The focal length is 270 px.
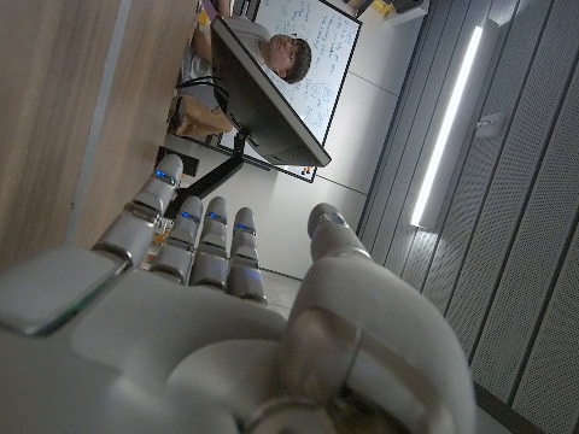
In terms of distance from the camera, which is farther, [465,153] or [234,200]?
[234,200]

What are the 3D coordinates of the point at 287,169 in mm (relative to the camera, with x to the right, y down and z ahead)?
(-25, -337, 2071)

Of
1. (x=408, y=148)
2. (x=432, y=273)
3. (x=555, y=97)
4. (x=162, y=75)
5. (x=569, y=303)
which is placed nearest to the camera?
(x=162, y=75)

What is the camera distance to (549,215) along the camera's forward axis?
1.317 metres

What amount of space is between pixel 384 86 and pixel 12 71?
2.725 metres

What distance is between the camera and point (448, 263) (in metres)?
1.675

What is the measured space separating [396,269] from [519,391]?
882 mm

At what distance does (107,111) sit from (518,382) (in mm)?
1693

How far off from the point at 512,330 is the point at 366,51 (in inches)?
83.38

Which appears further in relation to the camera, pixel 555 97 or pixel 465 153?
pixel 465 153

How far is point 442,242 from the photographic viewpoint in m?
1.754

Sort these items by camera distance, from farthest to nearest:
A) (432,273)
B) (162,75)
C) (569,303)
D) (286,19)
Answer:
1. (286,19)
2. (432,273)
3. (569,303)
4. (162,75)

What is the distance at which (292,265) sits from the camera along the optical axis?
2.381 m

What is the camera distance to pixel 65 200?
0.614 feet

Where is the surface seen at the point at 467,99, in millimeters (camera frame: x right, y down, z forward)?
(1091, -673, 1798)

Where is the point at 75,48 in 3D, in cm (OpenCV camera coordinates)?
(-13.2, -9.6, 15.4)

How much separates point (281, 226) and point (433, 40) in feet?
6.074

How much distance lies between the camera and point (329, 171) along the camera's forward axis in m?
2.414

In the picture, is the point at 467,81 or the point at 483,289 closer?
the point at 483,289

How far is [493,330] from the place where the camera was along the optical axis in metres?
1.372

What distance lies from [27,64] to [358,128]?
2518mm

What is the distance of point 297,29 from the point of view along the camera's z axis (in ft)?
6.509

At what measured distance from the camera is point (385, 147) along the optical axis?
8.234 feet
